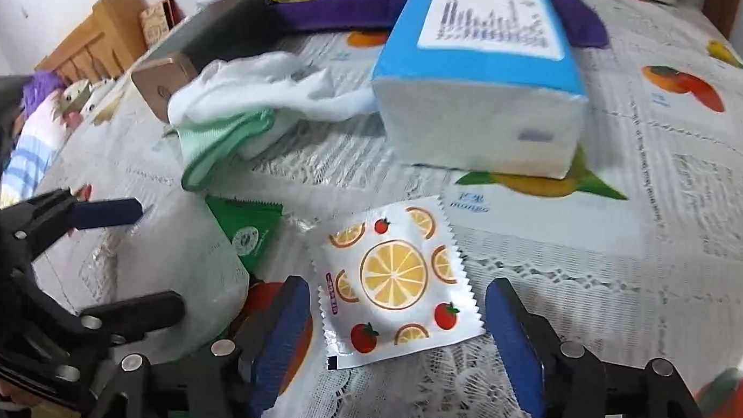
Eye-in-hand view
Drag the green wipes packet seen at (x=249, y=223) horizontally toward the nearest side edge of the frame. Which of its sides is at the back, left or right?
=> Right
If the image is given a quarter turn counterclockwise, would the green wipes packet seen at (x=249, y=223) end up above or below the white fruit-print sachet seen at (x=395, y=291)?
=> Below
